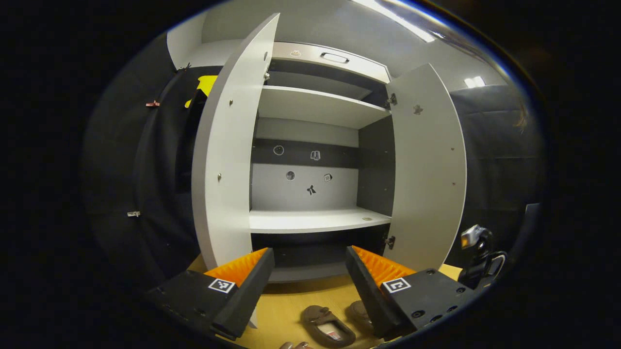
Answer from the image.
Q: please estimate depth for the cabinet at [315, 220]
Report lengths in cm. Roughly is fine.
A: Estimated at 48 centimeters.
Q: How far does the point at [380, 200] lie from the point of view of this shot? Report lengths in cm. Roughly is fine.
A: The depth is 58 centimeters.
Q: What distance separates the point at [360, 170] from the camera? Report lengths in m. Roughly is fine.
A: 0.73 meters or so.
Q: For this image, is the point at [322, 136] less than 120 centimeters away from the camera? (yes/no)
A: Yes
